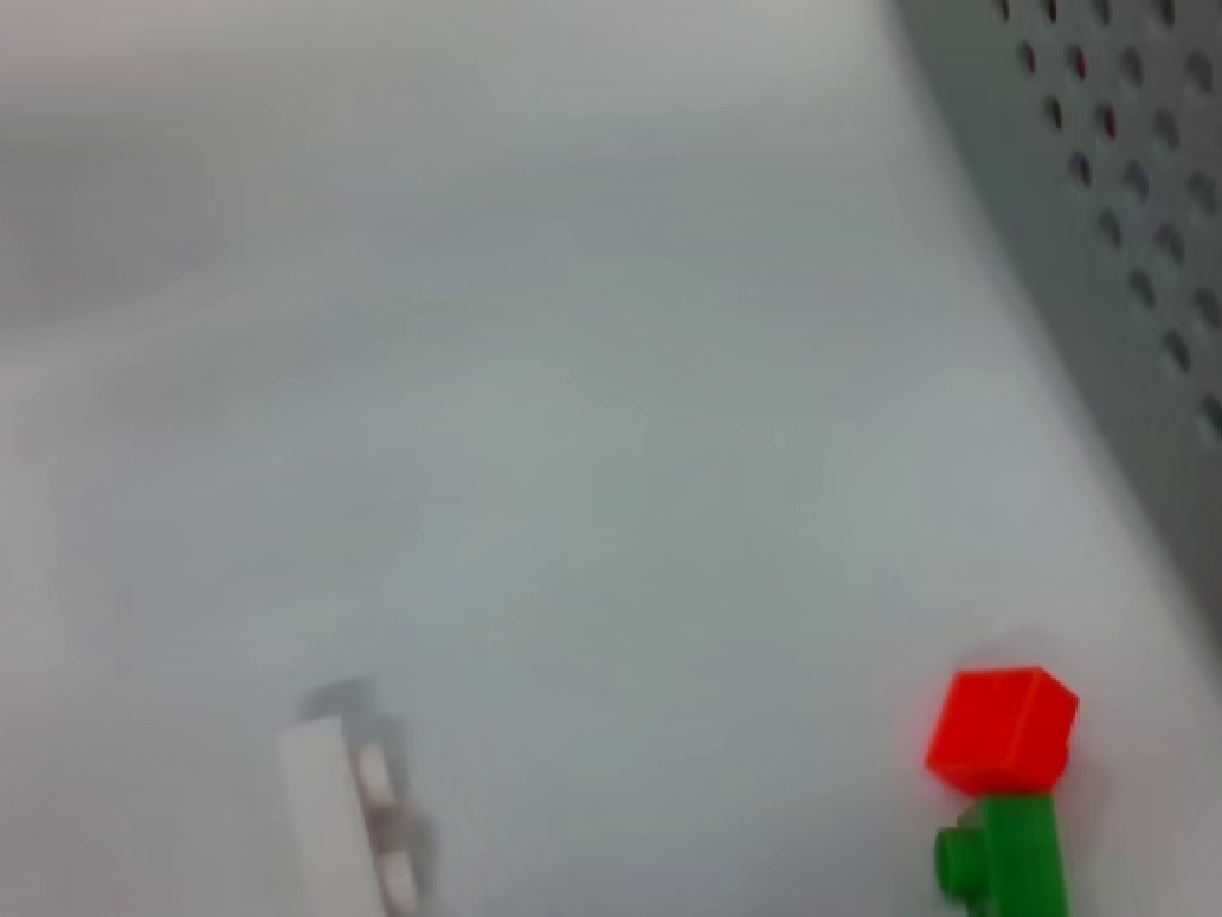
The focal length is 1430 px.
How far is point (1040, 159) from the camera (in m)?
0.21
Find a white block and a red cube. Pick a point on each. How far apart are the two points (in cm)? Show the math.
White block: pixel (335, 797), depth ≈ 19.7 cm
Red cube: pixel (1007, 719), depth ≈ 19.9 cm
Difference in the image plane ≈ 9.3 cm
Depth difference = 19.9 − 19.7 = 0.2 cm
Distance = √(difference in the image plane² + depth difference²) = √(9.3² + 0.2²) = 9.3 cm
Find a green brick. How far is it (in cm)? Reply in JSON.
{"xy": [998, 861], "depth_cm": 19.2}
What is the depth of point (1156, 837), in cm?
20.6
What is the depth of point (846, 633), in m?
0.22
